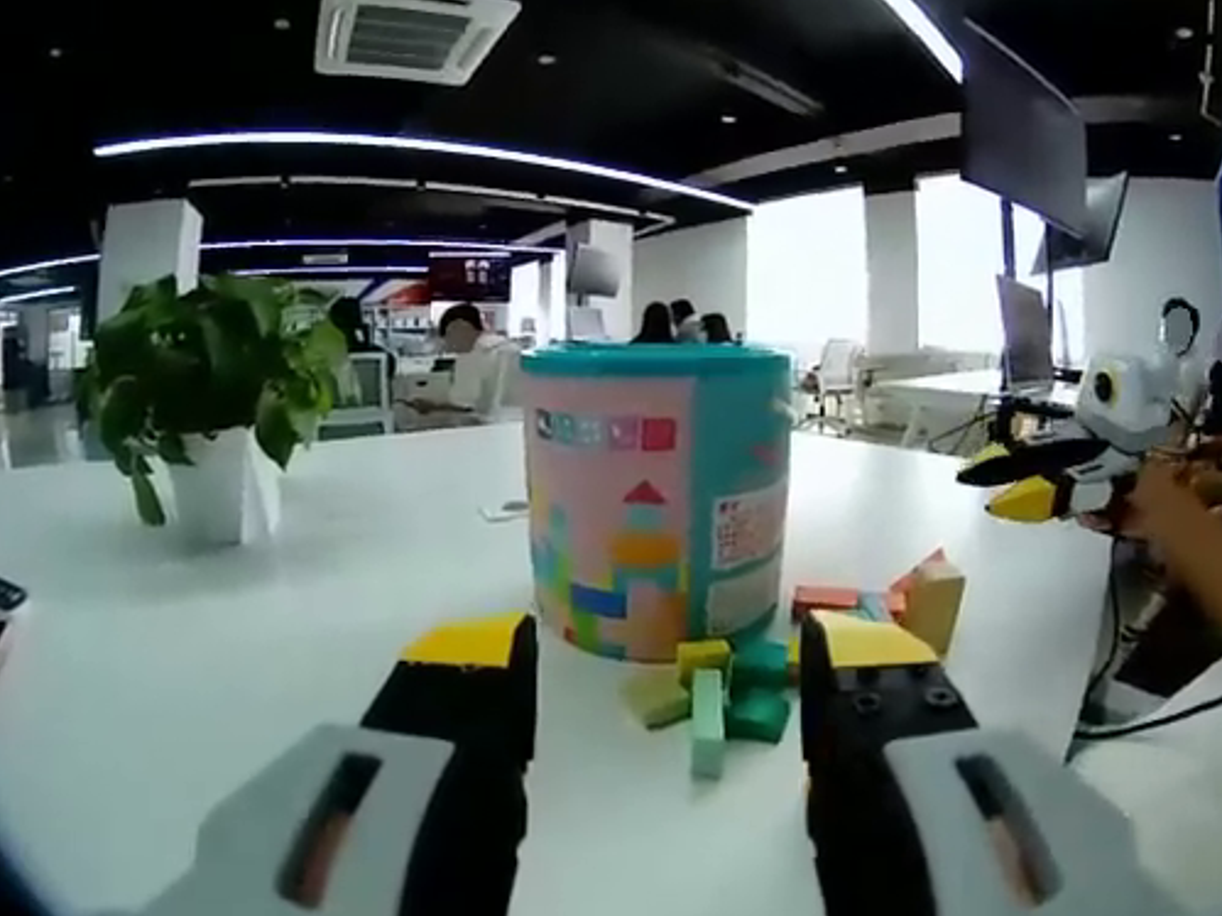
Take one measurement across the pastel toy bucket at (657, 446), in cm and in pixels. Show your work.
Actual size ≈ 16.8 cm
Edges: (532, 503), (784, 503)
Size in pixels = 784 - 532 = 252 px
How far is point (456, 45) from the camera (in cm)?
206.4
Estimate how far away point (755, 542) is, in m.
0.319
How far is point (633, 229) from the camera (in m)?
6.626
